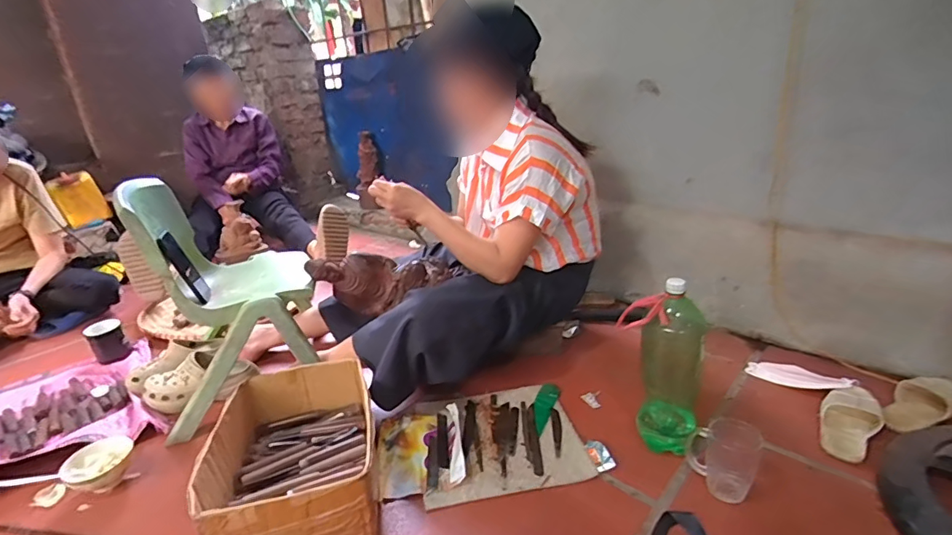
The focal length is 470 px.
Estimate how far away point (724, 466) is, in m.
0.74
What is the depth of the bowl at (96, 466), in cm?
83.8
